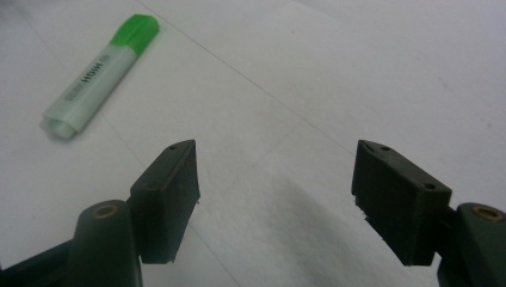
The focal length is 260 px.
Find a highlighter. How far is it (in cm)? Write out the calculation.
Pixel: (98, 74)
Edge pixels: (51, 135), (155, 18)
Size in pixels = √((155 - 51)² + (135 - 18)²) = 157 px
Real size ≈ 12.1 cm
Depth = focal length × real size / size in pixels = 260 × 12.1 / 157 = 20.0 cm
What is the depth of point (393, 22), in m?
0.213
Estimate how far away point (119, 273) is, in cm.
4.8
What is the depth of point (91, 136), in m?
0.176
